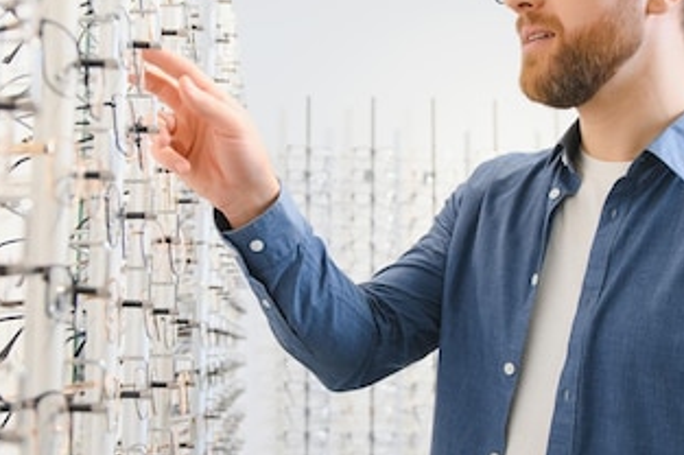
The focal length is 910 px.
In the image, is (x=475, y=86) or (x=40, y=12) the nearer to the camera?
(x=40, y=12)

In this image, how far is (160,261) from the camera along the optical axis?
1404mm

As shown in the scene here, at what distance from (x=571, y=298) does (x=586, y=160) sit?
23cm

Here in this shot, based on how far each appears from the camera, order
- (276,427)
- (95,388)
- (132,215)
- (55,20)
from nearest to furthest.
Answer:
(55,20) < (95,388) < (132,215) < (276,427)

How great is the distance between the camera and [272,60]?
3.63 meters

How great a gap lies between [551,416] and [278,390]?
94.3 inches

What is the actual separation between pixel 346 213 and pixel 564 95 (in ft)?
7.68

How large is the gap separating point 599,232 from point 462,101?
8.28 ft

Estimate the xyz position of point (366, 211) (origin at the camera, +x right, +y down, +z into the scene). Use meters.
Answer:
(0.09, -0.06, 3.55)

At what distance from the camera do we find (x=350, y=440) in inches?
135

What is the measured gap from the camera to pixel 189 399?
5.77ft

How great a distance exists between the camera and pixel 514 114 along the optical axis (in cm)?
365

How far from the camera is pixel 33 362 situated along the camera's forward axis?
2.43ft

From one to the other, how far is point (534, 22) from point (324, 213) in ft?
7.63

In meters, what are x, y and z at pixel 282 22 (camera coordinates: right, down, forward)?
(-0.24, -0.82, 3.65)

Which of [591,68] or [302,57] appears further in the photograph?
[302,57]

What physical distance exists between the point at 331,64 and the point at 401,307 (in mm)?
2386

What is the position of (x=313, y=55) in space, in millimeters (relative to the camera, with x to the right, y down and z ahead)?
(-114, -690, 3639)

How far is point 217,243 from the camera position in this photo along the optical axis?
2.18 metres

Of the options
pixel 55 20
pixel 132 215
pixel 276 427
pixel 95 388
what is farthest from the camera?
pixel 276 427

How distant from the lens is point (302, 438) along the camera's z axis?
135 inches

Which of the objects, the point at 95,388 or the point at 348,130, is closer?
the point at 95,388

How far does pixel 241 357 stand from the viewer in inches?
135
